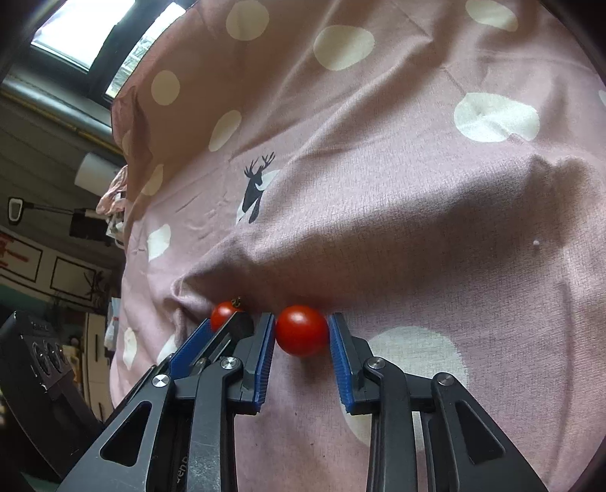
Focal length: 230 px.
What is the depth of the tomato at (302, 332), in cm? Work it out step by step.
Physical span ≈ 2.7 cm
Edge pixels: (302, 305), (302, 357)
Apparent span = 357 - 305 = 52 px
Depth = focal length * physical span / apparent span = 230 * 2.7 / 52 = 11.9 cm
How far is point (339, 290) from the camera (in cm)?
11.7
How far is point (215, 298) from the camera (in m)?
0.163
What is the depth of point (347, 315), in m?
0.120
